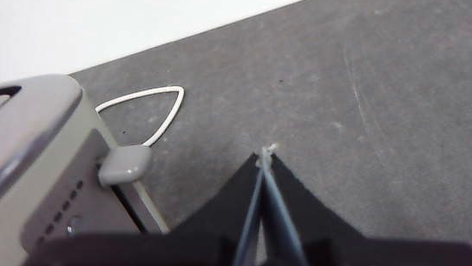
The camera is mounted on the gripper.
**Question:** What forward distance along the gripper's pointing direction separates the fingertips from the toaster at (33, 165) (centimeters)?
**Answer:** 5.5 cm.

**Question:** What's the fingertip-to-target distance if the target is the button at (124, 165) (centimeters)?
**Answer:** 13.7 cm.

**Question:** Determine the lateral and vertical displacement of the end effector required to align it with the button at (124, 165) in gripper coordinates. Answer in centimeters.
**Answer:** 8.7 cm to the left; 5.9 cm down.

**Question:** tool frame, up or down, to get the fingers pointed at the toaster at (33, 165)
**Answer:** Down.

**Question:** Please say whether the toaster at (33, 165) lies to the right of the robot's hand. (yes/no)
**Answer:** No.

